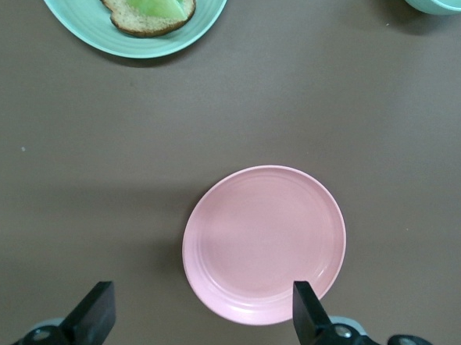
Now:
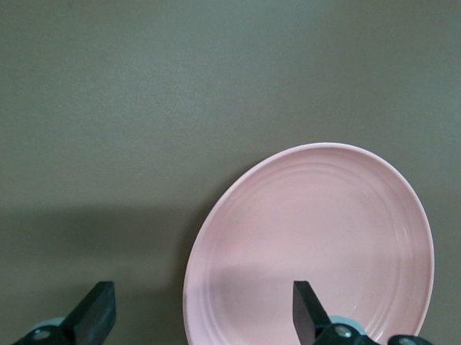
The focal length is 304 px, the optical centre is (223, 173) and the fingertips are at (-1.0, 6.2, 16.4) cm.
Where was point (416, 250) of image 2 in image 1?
[335, 236]
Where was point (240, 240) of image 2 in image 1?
[220, 218]
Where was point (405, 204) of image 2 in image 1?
[329, 207]
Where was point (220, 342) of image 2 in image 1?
[207, 277]
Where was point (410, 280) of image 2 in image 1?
[331, 254]
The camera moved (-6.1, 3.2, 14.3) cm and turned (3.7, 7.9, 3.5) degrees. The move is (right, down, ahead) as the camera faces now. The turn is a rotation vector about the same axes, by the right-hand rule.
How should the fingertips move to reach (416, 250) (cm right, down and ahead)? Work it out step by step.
Same point in image 1: (335, 236)
Lens distortion: small
Without the rotation = (335, 236) rotated by (-3.7, -7.9, -3.5) degrees = (295, 248)
Shift in x = 295 − 416 = -121 px
Pixels from centre = 295 − 223 = 72 px
Depth = (focal length × move right − pixels from centre × move ahead) / shift = (304 × (-6.1) − 72 × 14.3) / (-121) = (-1854.4 − 1029.6) / (-121) = -2884 / (-121) = 23.8 cm
Right of the camera ≈ 15.3 cm
Down from the camera ≈ 6.1 cm
From the fingertips = (right, down, depth) − fingertips = (15.3, 6.1, 23.8) − (-1.0, 6.2, 16.4) = (16.3, -0.1, 7.4) cm
Between the fingers? no
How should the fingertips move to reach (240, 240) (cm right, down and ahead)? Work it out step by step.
Same point in image 1: (220, 218)
Lens distortion: small
Without the rotation = (220, 218) rotated by (-3.7, -7.9, -3.5) degrees = (181, 240)
Shift in x = 181 − 240 = -59 px
Pixels from centre = 181 − 223 = -42 px
Depth = (focal length × move right − pixels from centre × move ahead) / shift = (304 × (-6.1) − (-42) × 14.3) / (-59) = (-1854.4 − (-600.6)) / (-59) = -1253.8 / (-59) = 21.3 cm
Right of the camera = (x − centre x) × depth / focal length = (240 − 223) × 21.3 / 304 = 1.2 cm
Down from the camera = (y − centre y) × depth / focal length = (240 − 173) × 21.3 / 304 = 4.7 cm
From the fingertips = (right, down, depth) − fingertips = (1.2, 4.7, 21.3) − (-1.0, 6.2, 16.4) = (2.2, -1.5, 4.9) cm
Between the fingers? no
